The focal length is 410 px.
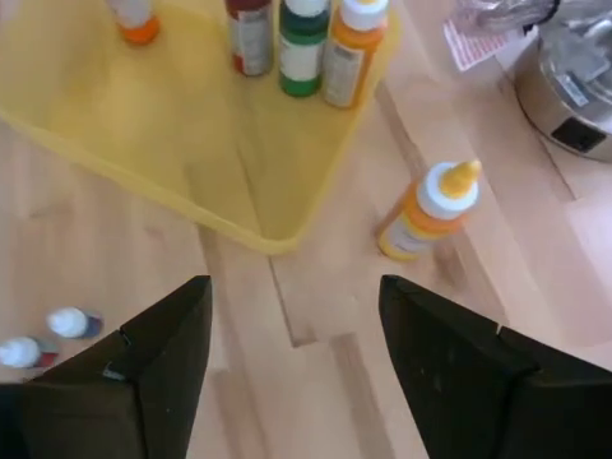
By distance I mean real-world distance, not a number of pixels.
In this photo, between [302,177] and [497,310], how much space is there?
0.17m

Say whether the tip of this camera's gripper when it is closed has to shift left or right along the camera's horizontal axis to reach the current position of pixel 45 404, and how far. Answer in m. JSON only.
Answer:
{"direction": "left", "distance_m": 0.023}

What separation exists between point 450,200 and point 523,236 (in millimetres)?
133

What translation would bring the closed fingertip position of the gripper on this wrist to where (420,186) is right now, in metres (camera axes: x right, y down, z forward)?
(0.060, -0.040, 0.115)

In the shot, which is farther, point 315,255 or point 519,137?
point 519,137

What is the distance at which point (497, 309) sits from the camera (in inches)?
11.70

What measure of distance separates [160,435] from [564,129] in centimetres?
35.3

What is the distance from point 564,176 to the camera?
0.33 meters

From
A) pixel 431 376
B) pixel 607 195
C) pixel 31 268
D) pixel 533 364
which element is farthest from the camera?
pixel 607 195

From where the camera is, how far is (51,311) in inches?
10.76

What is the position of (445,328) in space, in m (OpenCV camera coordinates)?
(0.027, 0.019, 0.083)

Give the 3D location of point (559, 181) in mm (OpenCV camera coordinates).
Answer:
(189, -36, 330)

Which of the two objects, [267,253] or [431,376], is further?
[267,253]

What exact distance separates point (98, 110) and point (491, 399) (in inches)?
13.58

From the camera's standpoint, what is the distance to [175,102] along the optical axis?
0.33 meters

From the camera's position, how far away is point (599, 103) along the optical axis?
0.31 m

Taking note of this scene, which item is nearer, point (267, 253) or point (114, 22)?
point (267, 253)

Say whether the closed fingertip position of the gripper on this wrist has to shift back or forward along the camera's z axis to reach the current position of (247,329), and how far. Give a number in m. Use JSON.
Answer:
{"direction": "forward", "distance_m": 0.171}

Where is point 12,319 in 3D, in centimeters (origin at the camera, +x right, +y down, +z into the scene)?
(-20.5, 6.3, 27.0)

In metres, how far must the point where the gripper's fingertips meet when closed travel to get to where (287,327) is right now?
0.18

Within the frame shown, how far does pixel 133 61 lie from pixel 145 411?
1.146 ft

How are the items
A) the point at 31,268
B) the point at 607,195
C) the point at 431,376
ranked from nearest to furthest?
1. the point at 431,376
2. the point at 31,268
3. the point at 607,195

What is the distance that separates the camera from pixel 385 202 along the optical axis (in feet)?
1.04

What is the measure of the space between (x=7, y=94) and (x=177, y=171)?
14.2 cm

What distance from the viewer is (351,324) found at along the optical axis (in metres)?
0.29

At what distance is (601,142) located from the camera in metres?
0.32

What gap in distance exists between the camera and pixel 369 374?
27.8 cm
